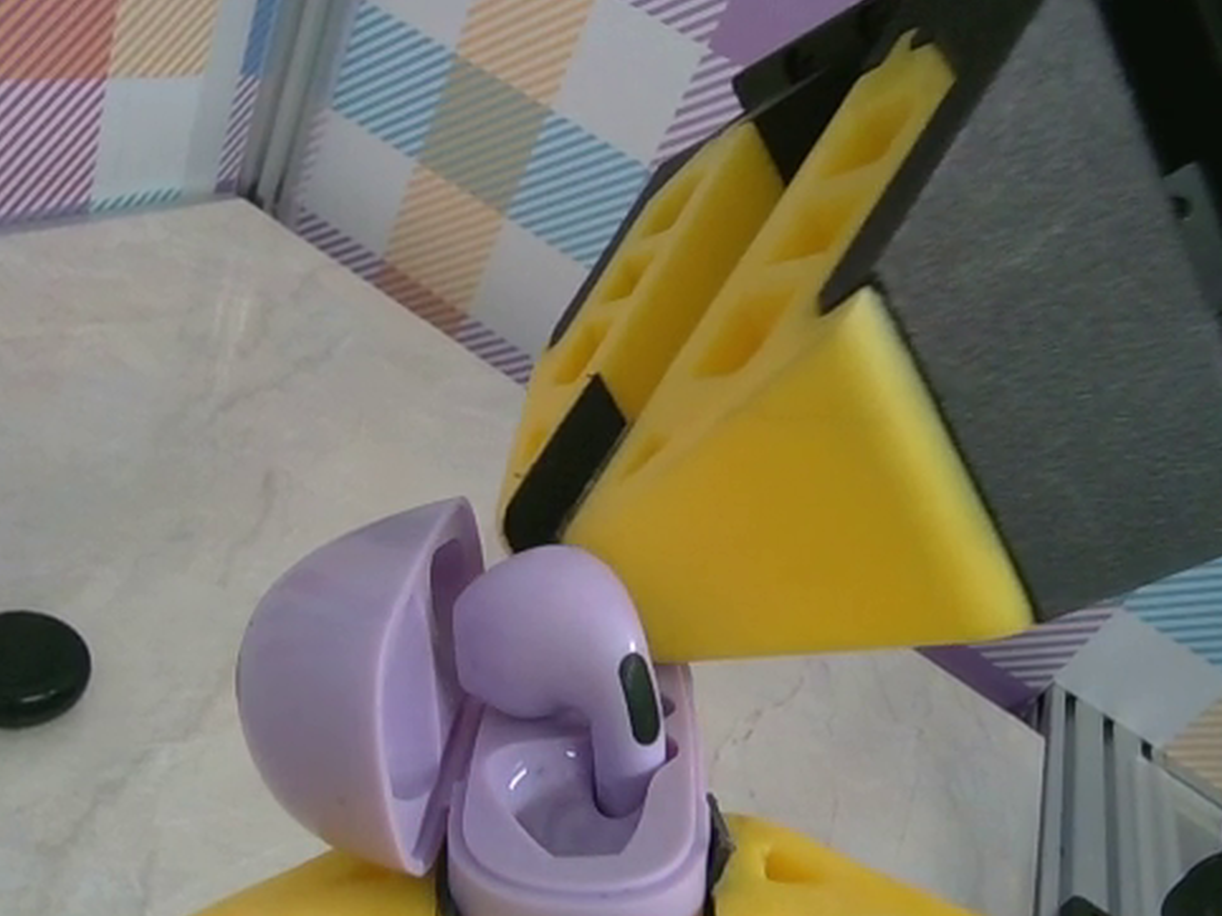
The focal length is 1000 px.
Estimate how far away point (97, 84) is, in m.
0.648
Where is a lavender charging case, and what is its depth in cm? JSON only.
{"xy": [575, 912], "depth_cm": 6.7}
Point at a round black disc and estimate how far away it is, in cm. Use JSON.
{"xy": [18, 669], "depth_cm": 36.1}
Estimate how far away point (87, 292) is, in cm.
59.4
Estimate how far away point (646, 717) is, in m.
0.081
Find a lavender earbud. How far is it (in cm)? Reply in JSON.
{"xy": [550, 631], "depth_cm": 8.1}
